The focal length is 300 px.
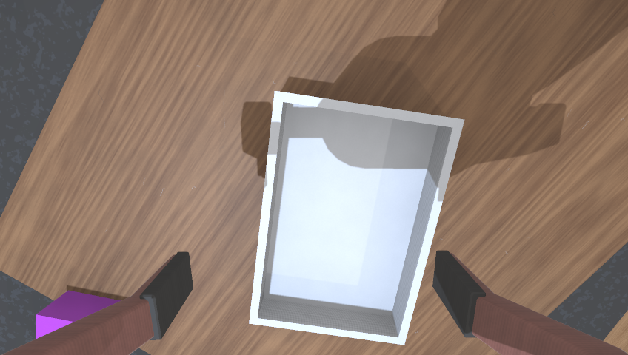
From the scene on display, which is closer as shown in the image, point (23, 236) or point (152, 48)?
point (152, 48)

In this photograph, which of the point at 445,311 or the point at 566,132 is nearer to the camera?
the point at 566,132

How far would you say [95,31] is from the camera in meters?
0.191

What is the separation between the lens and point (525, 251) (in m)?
0.223

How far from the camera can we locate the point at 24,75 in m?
0.199

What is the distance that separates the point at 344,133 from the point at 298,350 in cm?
18.2

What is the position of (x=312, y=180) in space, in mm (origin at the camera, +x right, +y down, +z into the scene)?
(-1, 2, 209)

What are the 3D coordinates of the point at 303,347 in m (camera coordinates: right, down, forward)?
(-0.009, 0.140, 0.247)

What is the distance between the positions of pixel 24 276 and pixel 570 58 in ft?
1.384

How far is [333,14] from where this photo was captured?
0.186 m

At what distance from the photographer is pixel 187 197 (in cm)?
21.7

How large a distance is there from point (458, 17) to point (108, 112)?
235mm

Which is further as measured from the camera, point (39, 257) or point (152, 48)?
point (39, 257)

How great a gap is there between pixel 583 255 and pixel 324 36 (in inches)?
9.64

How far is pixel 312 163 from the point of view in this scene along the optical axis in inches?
8.13

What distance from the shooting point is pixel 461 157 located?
206 mm

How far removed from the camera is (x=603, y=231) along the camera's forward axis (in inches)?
8.56

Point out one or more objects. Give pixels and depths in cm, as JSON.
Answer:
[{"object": "tray", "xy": [348, 215], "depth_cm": 21.5}]
